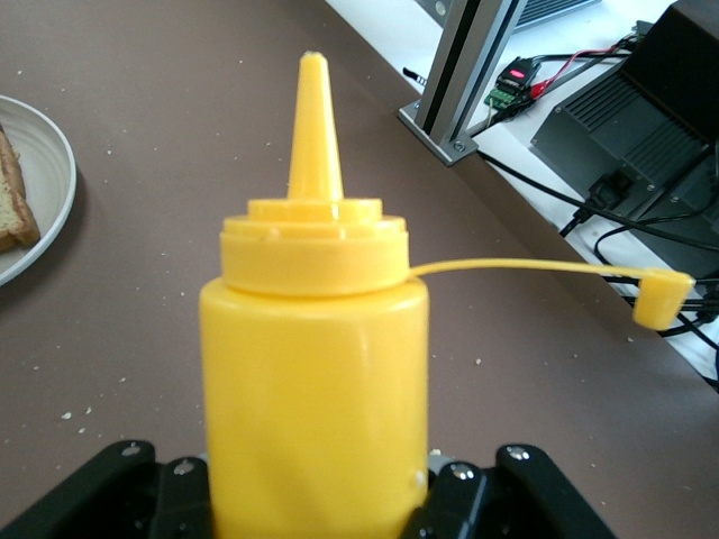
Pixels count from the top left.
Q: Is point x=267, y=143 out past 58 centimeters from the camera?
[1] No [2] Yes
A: 1
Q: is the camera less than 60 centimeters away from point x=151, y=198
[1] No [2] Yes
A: 2
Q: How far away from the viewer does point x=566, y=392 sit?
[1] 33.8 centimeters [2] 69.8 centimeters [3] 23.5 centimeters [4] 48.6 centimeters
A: 1
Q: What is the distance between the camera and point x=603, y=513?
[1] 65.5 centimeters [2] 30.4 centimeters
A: 2
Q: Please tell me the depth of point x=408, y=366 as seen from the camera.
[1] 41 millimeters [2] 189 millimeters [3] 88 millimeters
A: 3
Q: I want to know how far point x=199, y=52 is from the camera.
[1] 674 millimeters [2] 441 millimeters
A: 2
